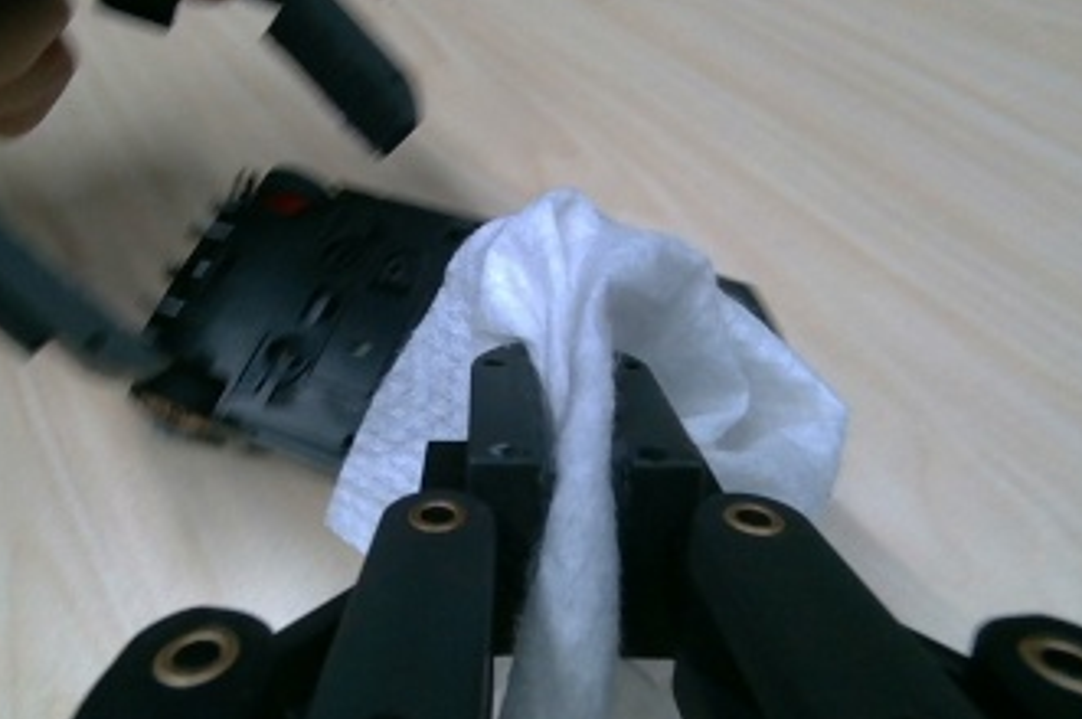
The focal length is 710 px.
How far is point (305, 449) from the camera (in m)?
0.144
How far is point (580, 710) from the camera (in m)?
0.069
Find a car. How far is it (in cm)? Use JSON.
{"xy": [295, 308], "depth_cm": 15.9}
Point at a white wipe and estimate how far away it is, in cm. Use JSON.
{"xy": [560, 285], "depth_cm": 9.2}
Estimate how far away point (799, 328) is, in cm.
18.1
